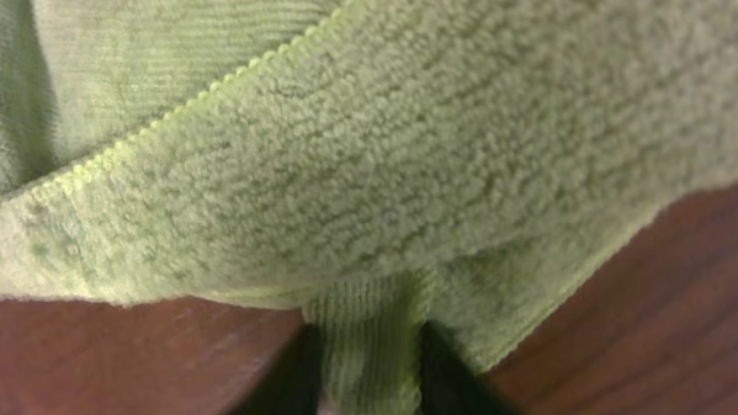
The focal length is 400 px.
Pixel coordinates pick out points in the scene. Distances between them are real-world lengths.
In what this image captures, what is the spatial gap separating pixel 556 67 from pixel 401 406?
74mm

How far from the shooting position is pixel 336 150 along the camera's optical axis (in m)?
0.06

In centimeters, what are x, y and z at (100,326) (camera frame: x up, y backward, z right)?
(-3.4, -11.2, -7.6)

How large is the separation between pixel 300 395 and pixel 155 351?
0.06 m

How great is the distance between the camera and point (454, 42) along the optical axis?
61 mm

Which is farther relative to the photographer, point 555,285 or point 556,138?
point 555,285

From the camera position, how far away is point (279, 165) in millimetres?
66

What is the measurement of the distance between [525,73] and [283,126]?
3.9 centimetres

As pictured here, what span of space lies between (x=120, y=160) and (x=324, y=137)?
39mm

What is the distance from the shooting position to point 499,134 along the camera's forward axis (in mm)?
63

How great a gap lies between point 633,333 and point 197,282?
92 millimetres

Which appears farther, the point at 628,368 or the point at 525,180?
the point at 628,368

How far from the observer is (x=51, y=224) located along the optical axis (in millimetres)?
75

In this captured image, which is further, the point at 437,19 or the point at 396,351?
the point at 396,351

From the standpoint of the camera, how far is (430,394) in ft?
0.21

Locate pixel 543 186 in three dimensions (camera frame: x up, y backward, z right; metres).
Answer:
(0.003, -0.064, 0.028)

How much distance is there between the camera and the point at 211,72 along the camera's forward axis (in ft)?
0.25

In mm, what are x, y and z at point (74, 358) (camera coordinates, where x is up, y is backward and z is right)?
(-44, -113, -85)

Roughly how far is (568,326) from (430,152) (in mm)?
56

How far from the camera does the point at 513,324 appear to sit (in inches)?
3.43

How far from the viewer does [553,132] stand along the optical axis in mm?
62
